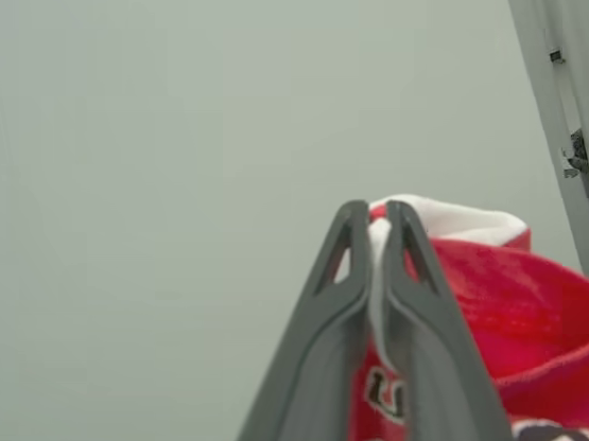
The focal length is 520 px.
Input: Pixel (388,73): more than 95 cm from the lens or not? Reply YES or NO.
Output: NO
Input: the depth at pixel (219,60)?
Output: 53.7 cm
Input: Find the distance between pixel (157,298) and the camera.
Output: 63.2 cm
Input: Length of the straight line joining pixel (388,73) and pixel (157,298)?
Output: 37.0 cm
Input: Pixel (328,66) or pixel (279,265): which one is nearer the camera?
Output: Pixel (328,66)
